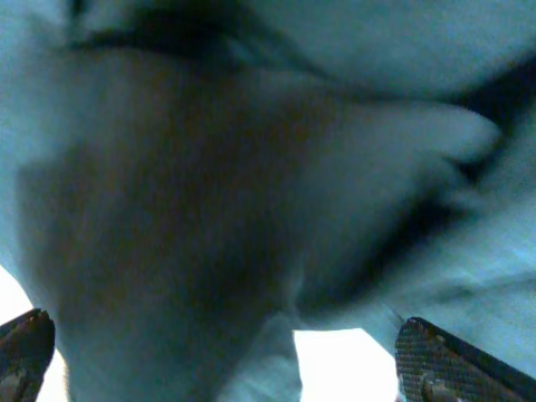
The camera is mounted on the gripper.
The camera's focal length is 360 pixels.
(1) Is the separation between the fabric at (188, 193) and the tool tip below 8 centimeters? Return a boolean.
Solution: False
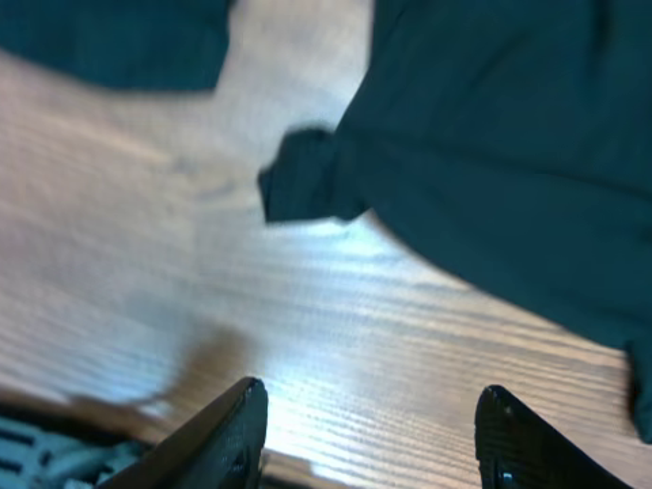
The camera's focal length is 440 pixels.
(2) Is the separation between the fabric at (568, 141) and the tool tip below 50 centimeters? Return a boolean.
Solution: True
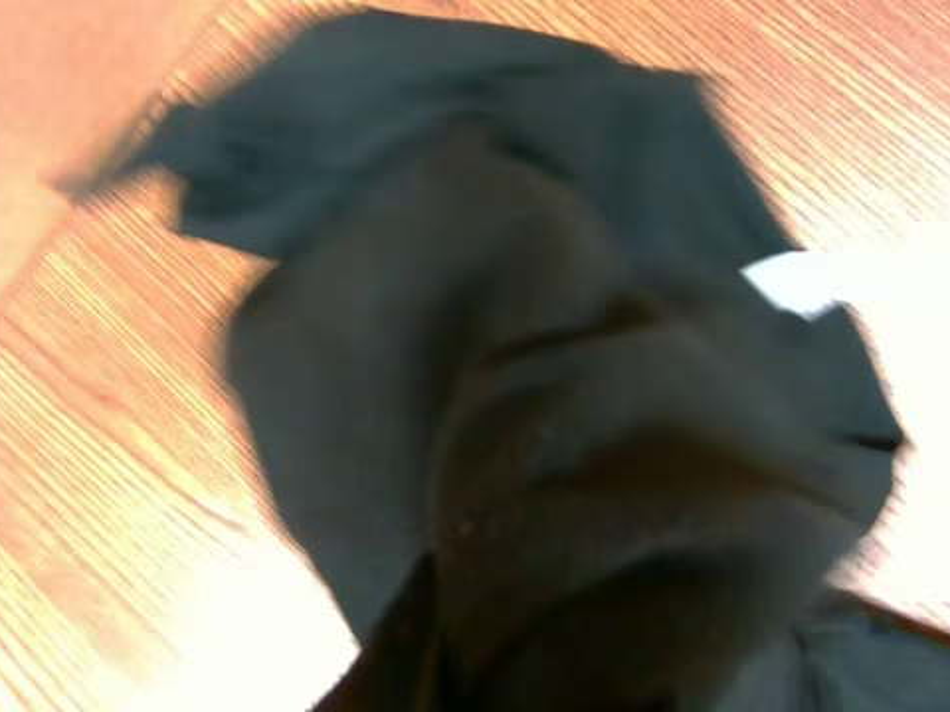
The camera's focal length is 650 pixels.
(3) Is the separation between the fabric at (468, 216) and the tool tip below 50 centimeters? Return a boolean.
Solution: True
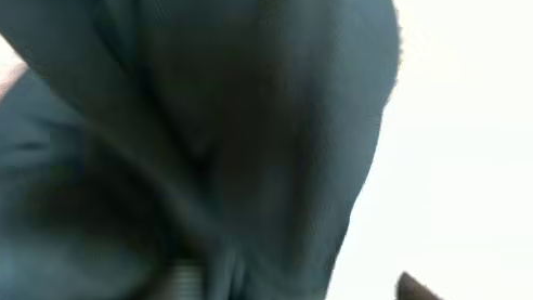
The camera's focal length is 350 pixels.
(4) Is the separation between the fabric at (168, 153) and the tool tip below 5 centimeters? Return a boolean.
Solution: False
